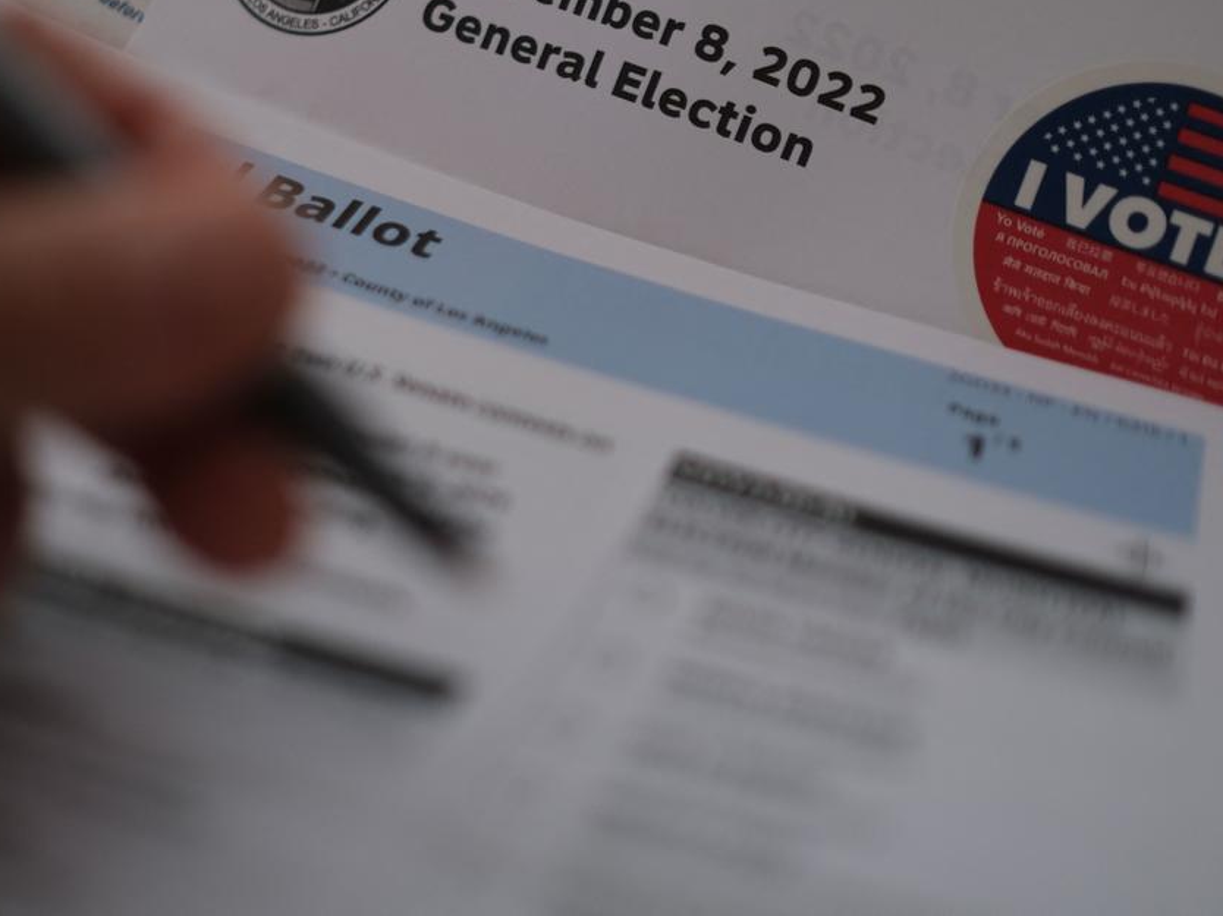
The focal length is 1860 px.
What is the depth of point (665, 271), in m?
0.232
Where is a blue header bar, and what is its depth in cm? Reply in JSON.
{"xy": [738, 356], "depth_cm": 22.3}
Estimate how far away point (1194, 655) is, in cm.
20.4
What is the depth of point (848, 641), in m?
0.199
